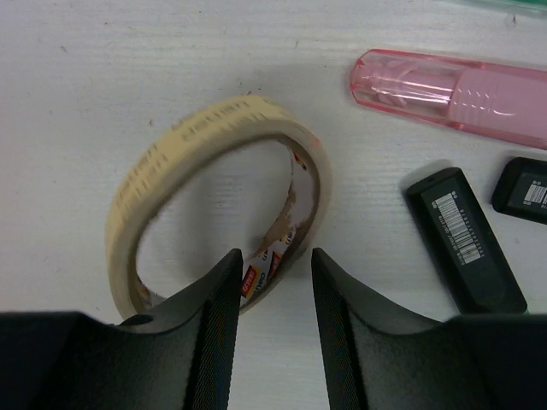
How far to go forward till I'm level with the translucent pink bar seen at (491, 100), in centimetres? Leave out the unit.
2.5
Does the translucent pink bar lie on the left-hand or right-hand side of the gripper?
right
